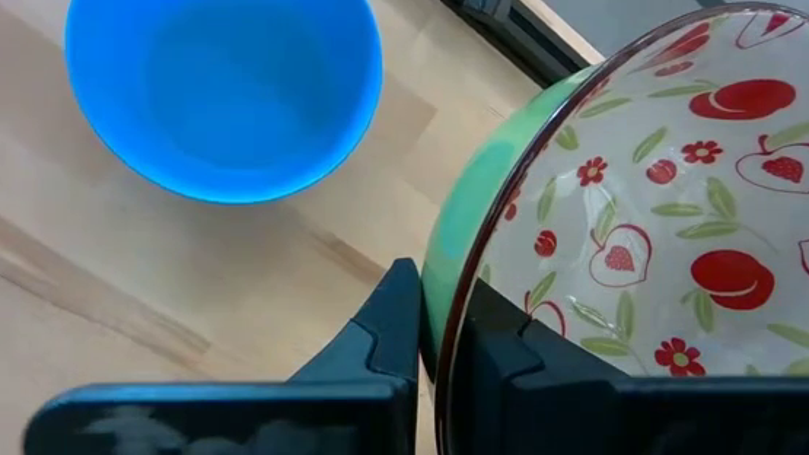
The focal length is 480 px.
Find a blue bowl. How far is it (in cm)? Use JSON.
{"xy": [223, 69], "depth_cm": 22.5}
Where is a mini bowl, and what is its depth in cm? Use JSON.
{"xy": [658, 222], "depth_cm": 13.9}
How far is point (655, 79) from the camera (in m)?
0.116
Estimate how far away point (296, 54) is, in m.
0.236
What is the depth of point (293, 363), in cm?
23.5
